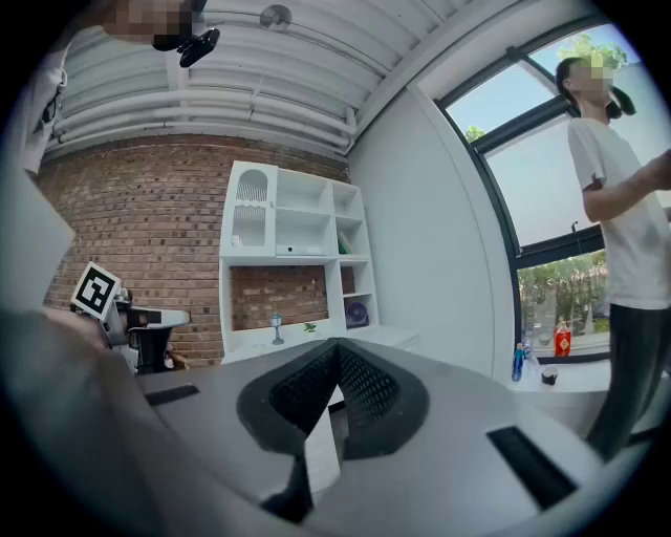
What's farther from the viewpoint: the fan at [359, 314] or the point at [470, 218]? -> The fan at [359, 314].
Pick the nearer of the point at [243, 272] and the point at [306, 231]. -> The closer one is the point at [243, 272].
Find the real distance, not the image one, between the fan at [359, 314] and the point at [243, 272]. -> I get 34.9 in.
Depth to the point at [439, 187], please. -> That's 33.1 in.
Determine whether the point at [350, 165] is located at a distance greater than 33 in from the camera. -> Yes
